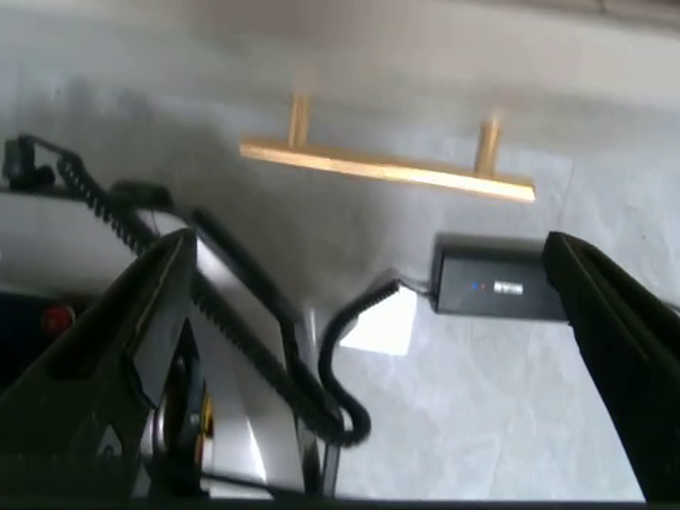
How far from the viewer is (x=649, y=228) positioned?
0.718 m

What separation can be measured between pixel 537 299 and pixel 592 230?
13.9cm

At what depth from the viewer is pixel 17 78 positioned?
26.31 inches

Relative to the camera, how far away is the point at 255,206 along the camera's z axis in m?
0.722

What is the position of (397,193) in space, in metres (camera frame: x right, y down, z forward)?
(0.088, -0.095, 0.711)

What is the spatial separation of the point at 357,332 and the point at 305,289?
0.384ft

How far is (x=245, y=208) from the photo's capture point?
2.375 ft

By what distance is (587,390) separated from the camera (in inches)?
31.81

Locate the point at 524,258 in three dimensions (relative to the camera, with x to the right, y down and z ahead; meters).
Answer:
(0.292, 0.006, 0.727)

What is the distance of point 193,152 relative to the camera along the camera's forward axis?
0.694 meters

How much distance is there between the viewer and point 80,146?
693mm

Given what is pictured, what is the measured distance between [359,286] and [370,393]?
0.205 meters

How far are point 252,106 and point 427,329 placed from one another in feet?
1.492

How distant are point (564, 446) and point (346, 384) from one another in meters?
0.425

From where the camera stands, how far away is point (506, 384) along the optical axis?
813 mm

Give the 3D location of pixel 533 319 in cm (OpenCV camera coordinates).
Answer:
(31.5, 10.5, 74.8)

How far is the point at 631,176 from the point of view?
69.8cm

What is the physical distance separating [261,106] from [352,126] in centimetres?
13.6
